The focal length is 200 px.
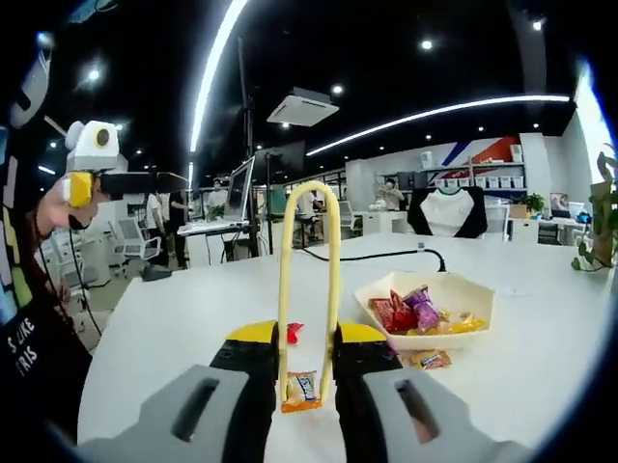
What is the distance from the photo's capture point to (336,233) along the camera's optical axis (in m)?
0.09

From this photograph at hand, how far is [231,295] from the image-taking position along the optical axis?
0.28 meters

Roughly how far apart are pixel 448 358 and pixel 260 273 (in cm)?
34.3

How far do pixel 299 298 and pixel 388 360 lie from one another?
0.23 metres

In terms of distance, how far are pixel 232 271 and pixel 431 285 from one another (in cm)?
36.6

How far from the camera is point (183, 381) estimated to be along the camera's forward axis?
4.4 cm

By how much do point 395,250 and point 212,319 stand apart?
601 mm

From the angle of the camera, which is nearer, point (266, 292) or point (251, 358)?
point (251, 358)

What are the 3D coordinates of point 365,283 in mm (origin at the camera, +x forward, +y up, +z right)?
(348, -95, 106)

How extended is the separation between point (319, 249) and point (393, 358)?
0.56 meters

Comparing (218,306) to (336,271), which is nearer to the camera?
(336,271)

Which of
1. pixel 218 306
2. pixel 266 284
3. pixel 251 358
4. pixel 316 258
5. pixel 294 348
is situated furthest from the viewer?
pixel 316 258

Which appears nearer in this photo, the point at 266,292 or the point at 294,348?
the point at 294,348

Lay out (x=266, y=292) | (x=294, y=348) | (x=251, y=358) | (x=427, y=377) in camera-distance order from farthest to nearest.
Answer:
(x=266, y=292), (x=294, y=348), (x=251, y=358), (x=427, y=377)

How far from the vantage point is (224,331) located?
7.33 inches

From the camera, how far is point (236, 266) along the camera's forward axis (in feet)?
1.36

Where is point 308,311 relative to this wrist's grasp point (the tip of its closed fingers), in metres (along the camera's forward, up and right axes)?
(0.120, -0.049, -0.009)

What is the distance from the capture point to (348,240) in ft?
2.61

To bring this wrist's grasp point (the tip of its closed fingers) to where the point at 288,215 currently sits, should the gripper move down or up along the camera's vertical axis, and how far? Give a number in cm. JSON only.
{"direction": "up", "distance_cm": 6.2}

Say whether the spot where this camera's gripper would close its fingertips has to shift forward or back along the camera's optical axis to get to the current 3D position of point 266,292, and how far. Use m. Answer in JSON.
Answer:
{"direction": "forward", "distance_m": 0.170}

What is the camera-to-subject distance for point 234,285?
12.36 inches

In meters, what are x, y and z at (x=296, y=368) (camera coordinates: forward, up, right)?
(0.141, -0.116, -0.008)

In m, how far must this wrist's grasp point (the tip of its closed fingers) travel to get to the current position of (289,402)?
0.07

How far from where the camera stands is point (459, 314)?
0.20m

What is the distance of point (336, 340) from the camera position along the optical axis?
89mm

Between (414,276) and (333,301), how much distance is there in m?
0.24

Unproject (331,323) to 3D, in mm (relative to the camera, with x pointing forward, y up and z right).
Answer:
(92, -46, 12)
